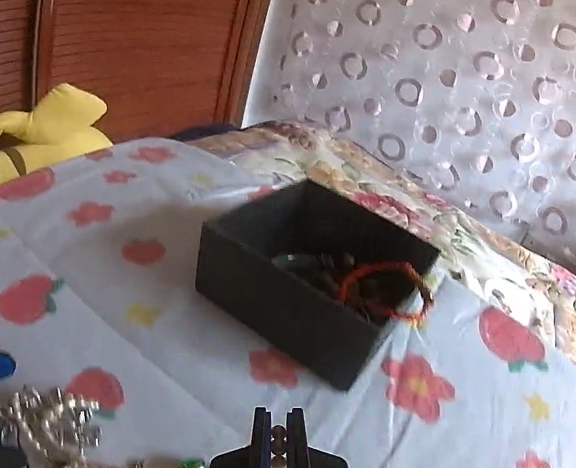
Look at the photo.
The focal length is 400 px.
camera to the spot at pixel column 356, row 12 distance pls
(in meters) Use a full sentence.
The spot at pixel column 356, row 12 sits 1.905 m from the camera.
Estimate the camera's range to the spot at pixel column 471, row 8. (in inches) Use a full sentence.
The camera sees the spot at pixel column 471, row 8 at a depth of 63.4 in.
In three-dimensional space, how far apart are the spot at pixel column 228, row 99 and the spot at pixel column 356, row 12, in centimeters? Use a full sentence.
The Euclidean distance from the spot at pixel column 228, row 99 to the spot at pixel column 356, row 12 measures 103.6 cm.
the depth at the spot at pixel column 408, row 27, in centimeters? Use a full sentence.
The spot at pixel column 408, row 27 is at a depth of 180.8 cm.
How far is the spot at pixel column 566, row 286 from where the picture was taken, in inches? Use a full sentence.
From the viewpoint of this photo, the spot at pixel column 566, row 286 is 41.8 in away.
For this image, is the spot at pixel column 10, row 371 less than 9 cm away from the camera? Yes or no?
No.
